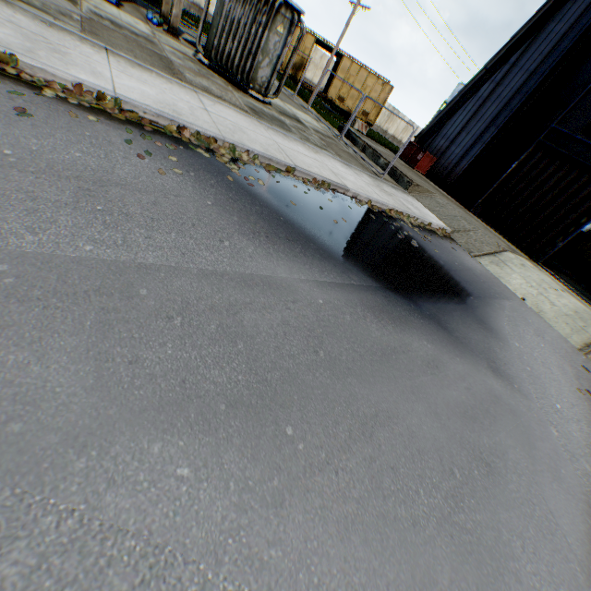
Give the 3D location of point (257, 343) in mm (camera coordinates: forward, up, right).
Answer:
(2754, -452, -357)

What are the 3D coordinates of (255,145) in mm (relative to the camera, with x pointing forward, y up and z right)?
(6684, 3394, -909)

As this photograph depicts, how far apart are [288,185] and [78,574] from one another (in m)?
6.42

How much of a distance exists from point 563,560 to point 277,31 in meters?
13.6

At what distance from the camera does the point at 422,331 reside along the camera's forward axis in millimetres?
4652

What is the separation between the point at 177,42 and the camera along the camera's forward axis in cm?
1159

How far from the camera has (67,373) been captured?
1.81m

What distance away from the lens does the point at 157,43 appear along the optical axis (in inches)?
368

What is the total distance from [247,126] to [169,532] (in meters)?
8.14

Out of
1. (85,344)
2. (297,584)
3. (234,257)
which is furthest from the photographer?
(234,257)

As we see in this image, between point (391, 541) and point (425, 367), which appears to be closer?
point (391, 541)

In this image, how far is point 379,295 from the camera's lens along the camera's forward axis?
4.82 meters

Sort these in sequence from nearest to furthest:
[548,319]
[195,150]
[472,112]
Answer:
[195,150] < [548,319] < [472,112]

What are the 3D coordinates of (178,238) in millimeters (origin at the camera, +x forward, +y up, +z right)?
(3279, 630, -1296)

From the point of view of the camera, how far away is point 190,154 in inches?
199

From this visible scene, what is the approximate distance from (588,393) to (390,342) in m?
6.06

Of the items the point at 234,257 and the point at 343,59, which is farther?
the point at 343,59

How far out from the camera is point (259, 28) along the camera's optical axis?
9.40 m

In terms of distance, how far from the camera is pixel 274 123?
9672 mm

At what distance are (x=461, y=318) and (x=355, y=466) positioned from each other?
15.5 feet

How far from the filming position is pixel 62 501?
142cm

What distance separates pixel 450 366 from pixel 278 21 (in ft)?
38.2

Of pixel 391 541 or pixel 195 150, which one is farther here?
pixel 195 150
